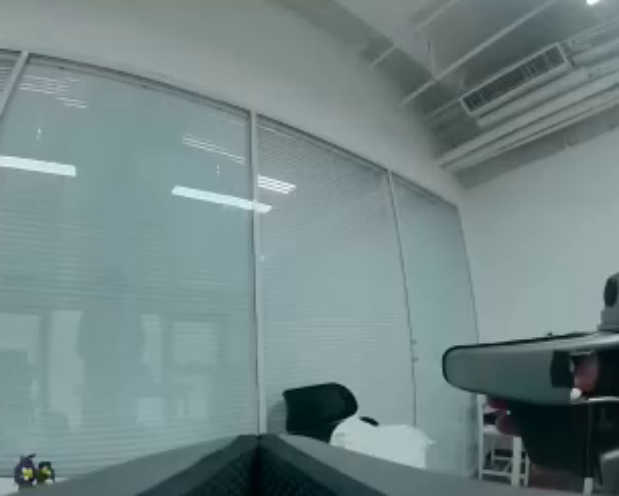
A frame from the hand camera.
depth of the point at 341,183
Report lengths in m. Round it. That's 1.8 metres.
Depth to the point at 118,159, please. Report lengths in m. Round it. It's 1.0 metres away.
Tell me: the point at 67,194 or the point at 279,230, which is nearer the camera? The point at 67,194 sits closer.
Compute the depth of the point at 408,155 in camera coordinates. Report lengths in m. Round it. I'd say 2.5 metres.
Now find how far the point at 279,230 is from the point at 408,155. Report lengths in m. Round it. roughly 1.6 metres
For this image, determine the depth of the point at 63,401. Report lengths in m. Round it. Maybe 0.7 metres.
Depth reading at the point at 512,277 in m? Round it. Close to 2.4 metres.
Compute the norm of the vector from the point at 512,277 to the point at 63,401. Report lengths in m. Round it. They're about 3.1 metres apart.
